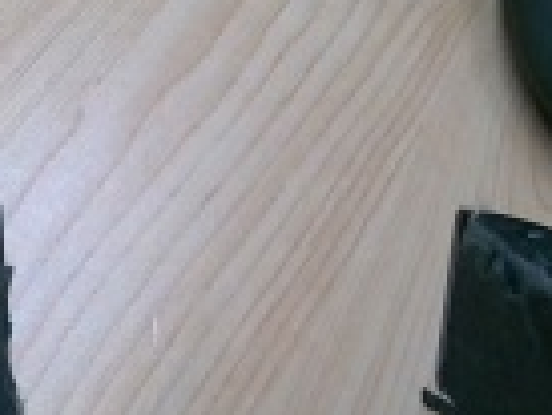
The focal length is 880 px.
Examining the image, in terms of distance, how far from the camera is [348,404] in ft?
0.721

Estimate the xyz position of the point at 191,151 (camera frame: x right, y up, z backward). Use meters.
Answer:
(-0.024, 0.016, -0.245)

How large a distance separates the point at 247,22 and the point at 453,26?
0.073 meters

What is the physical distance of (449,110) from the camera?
0.285 m

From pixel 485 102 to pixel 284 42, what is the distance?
6.7 cm

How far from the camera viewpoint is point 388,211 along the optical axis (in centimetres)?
25.6

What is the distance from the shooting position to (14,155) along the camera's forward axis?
225mm

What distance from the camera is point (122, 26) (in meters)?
0.260

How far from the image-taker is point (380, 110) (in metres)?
0.276

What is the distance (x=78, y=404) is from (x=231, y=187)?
7.6cm

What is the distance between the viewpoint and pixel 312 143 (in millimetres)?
260

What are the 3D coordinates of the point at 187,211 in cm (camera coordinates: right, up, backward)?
(-2.4, -0.1, -23.4)

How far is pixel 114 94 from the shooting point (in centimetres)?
24.6

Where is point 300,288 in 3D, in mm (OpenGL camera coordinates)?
(6, -21, -233)

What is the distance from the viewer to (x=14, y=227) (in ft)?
0.703
